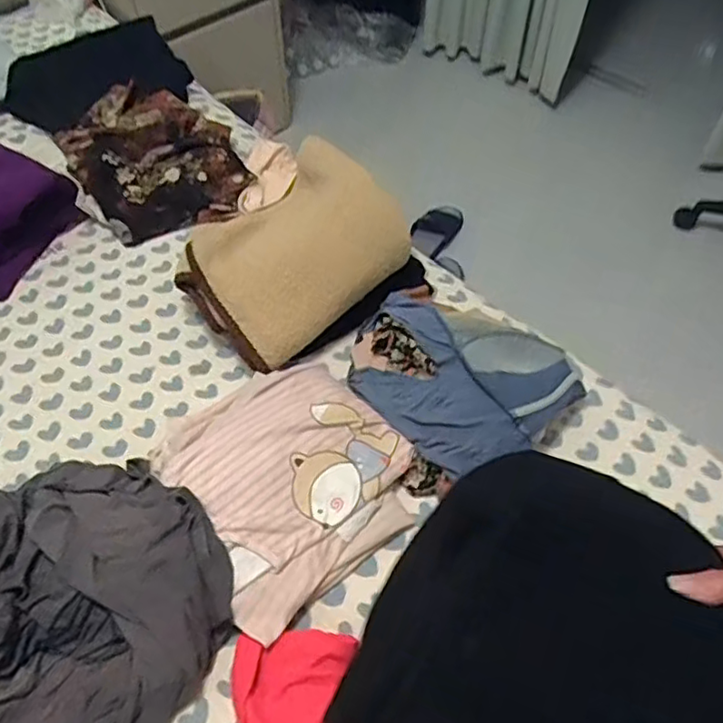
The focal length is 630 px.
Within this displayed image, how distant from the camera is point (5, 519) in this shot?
691mm

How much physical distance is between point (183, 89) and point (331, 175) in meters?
0.592

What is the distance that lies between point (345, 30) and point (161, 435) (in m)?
2.150

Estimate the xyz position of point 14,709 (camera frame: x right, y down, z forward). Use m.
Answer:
(-0.351, 0.352, 0.637)

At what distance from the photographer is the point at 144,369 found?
92.4 cm

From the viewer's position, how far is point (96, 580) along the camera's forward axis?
0.664 meters

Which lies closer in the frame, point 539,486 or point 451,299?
point 539,486

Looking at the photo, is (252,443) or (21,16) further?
(21,16)

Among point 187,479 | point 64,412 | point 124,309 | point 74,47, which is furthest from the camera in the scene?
point 74,47

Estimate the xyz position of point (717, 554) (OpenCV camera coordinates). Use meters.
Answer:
(0.244, 0.132, 0.432)

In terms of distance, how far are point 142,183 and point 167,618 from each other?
0.765 meters

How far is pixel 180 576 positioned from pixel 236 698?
0.136 metres

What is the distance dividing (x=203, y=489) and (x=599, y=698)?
480 mm

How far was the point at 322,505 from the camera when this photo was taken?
74.8 centimetres

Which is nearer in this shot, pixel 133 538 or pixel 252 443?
pixel 133 538

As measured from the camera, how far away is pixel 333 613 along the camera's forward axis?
2.316 feet

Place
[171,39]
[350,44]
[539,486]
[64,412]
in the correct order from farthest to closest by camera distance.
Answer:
1. [350,44]
2. [171,39]
3. [64,412]
4. [539,486]

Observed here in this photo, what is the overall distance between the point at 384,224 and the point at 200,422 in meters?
0.371

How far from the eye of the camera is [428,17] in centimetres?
253.0

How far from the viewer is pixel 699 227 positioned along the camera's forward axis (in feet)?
6.886

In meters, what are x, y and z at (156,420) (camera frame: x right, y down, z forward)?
(-0.283, 0.081, 0.871)

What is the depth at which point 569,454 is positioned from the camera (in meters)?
0.831

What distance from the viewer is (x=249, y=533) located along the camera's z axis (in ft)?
2.337
